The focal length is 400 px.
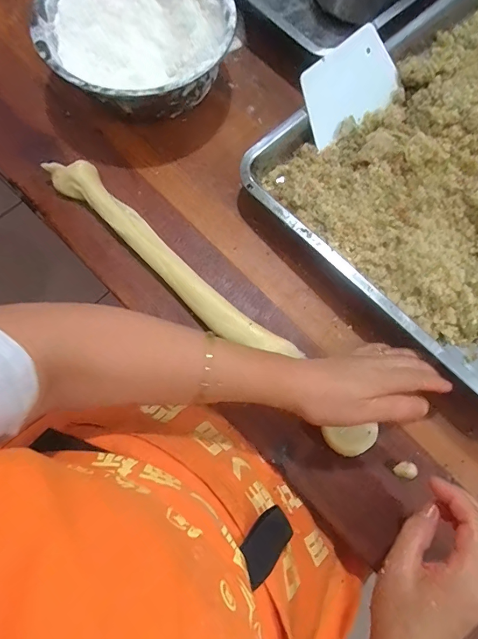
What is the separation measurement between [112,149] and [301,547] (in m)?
0.508

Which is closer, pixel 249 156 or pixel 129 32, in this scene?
pixel 249 156

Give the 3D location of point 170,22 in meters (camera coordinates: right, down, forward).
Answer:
(-0.086, -0.379, 0.532)

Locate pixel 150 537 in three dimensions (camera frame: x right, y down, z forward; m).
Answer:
(-0.044, 0.111, 0.204)

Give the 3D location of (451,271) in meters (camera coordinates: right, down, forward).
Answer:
(0.230, -0.051, 0.414)

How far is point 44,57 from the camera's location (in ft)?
1.528

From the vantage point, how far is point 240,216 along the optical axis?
19.24 inches

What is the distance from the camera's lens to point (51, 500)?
184 millimetres

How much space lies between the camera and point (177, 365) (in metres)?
0.325

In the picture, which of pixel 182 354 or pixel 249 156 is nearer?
pixel 182 354

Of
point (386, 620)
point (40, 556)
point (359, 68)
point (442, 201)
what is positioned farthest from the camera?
point (359, 68)

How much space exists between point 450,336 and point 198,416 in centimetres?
28.2

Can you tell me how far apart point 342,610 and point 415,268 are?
36.0cm

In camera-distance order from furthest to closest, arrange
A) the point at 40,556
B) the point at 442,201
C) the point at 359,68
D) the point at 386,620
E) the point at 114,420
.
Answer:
the point at 359,68
the point at 442,201
the point at 114,420
the point at 386,620
the point at 40,556

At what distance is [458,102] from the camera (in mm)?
433

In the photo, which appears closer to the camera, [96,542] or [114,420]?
[96,542]

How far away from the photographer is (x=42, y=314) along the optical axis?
0.301 meters

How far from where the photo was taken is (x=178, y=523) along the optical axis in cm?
23.9

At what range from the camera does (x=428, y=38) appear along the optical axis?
527mm

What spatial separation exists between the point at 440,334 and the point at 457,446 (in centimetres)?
11.9

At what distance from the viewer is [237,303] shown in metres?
0.461

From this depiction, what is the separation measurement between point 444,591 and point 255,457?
19.6 cm

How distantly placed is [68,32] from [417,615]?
0.686 metres
